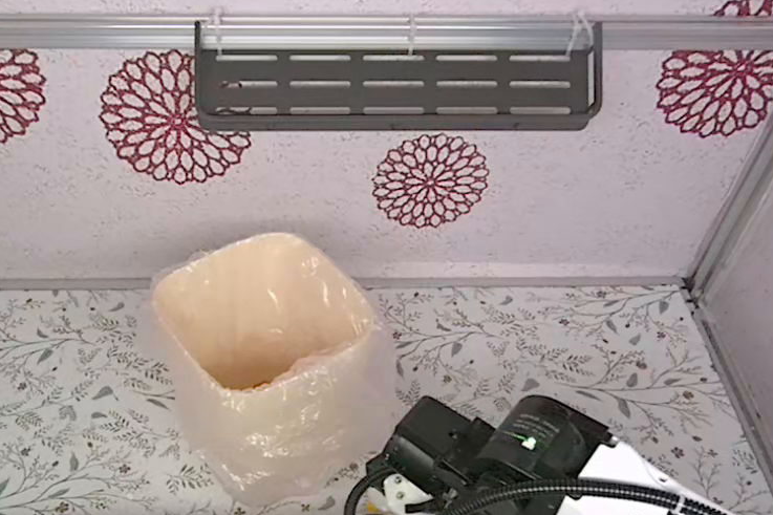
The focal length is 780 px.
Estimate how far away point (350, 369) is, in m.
0.81
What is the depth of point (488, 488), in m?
0.51
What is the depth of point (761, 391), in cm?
115.5
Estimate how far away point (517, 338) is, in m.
1.18
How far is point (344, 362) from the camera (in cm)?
80.7
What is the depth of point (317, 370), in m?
0.79
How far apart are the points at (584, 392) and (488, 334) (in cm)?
16.4
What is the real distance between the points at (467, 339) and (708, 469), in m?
0.37
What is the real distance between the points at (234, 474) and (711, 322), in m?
0.86
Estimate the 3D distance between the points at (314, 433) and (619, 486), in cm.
37.4
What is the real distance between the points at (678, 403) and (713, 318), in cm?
24.2
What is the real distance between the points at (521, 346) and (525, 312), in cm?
7.3
